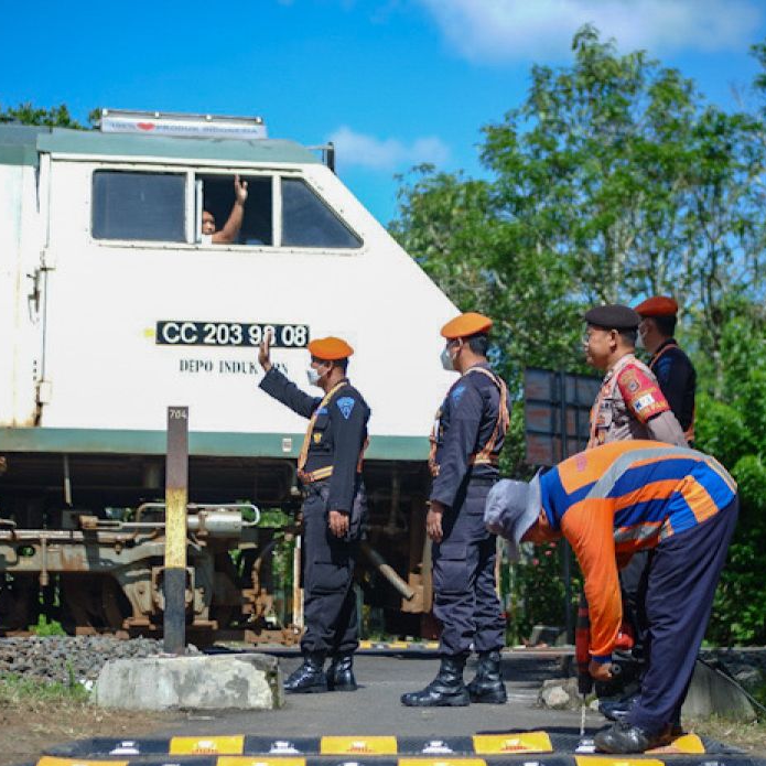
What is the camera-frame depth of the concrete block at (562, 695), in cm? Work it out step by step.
Edge pixels: (538, 697), (581, 697)
Actual size across the view: about 22.8 cm
Apparent size = 581 - 538 = 43 px
Focal length: about 1500 px
Distance = focal length * actual size / apparent size = 1500 * 22.8 / 43 = 795.3 cm
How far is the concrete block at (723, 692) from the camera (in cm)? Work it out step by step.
Edge pixels: (682, 712), (755, 712)
Actual size across the view: about 36.5 cm
Apparent size = 755 - 682 = 73 px
Distance = focal length * actual size / apparent size = 1500 * 36.5 / 73 = 750.0 cm
